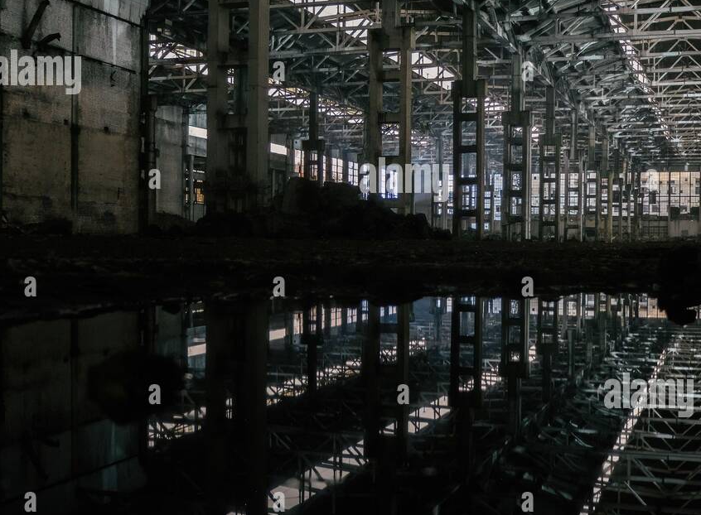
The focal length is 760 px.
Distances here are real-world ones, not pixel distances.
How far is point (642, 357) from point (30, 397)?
2.97m

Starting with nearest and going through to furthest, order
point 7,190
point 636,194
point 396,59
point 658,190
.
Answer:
1. point 7,190
2. point 396,59
3. point 636,194
4. point 658,190

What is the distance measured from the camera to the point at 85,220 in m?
22.7

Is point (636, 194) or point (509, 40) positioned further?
point (636, 194)

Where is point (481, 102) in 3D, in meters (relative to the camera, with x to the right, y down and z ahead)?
(4.08, -4.85, 23.16)

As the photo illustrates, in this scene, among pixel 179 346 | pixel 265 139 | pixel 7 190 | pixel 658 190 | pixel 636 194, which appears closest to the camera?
pixel 179 346

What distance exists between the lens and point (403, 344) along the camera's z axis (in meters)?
4.16

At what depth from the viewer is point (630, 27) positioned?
28.8 metres

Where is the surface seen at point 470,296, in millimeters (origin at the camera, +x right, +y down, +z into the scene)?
(1127, 360, 7047)

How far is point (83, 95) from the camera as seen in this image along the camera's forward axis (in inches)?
901

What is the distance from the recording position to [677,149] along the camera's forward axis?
62.3 metres

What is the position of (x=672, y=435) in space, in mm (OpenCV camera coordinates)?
(1034, 571, 2390)

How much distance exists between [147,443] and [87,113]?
22.5 meters

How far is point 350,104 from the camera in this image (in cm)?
3868

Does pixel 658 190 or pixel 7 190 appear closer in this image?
pixel 7 190

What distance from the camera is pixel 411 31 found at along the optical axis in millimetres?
19436

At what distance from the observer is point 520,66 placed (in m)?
28.7

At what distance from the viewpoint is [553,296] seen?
7.13 metres

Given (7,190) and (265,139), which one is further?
(7,190)

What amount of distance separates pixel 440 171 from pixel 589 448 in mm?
46465

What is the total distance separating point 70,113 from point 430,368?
69.3ft

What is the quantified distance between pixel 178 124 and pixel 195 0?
599 inches

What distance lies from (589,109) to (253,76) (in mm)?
33287
